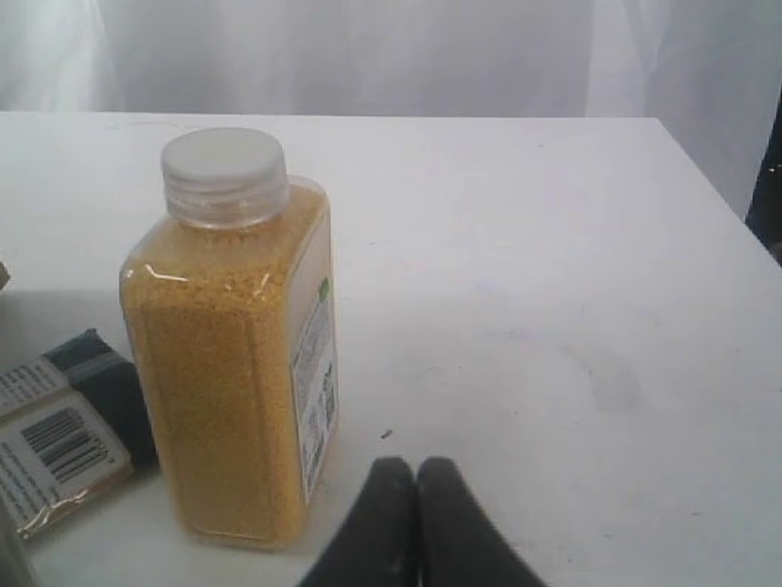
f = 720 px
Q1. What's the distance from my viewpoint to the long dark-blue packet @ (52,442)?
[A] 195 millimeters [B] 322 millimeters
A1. [B] 322 millimeters

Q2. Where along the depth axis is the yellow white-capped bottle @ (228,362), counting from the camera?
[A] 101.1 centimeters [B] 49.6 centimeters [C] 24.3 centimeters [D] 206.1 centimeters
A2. [C] 24.3 centimeters

